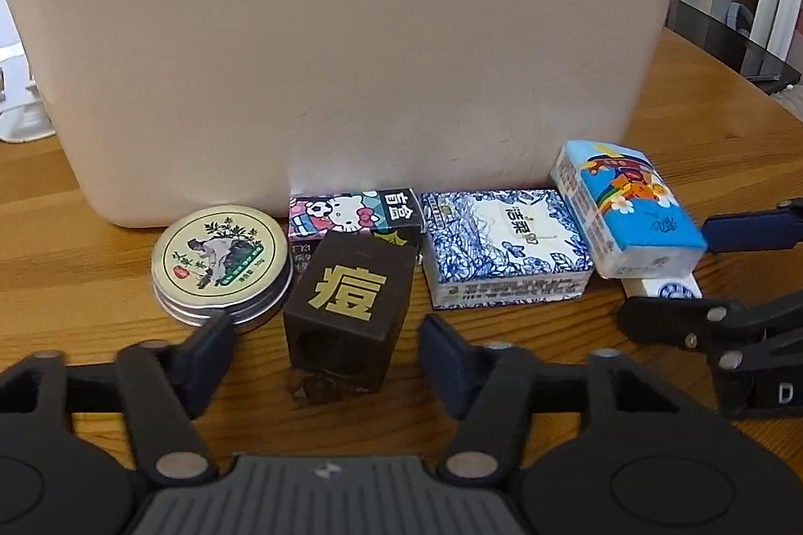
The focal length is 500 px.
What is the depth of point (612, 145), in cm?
19.8
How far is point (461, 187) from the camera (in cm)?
21.2
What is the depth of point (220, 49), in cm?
15.3
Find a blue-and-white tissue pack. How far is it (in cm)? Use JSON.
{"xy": [507, 245], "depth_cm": 17.7}
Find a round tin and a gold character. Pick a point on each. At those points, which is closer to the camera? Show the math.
Round tin: at (222, 262), depth ≈ 17.8 cm
Gold character: at (348, 311), depth ≈ 14.5 cm
Compare the depths: 14.5 < 17.8
Closer: gold character
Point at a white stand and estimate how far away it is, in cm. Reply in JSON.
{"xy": [7, 70], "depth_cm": 26.1}
